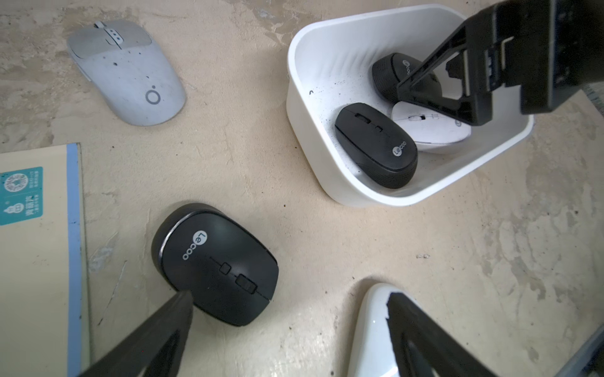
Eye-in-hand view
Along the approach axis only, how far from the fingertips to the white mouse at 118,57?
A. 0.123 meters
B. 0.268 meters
A
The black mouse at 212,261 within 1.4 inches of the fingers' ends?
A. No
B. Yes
A
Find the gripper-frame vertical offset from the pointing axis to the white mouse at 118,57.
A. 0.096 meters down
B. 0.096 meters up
B
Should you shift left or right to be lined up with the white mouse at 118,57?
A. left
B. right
A
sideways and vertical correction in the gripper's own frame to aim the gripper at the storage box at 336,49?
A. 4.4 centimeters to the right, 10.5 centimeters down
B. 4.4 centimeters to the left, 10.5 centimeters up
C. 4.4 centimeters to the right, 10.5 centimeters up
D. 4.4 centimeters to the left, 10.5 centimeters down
C
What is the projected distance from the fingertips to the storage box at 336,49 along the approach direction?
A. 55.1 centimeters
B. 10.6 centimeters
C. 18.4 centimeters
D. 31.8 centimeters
C
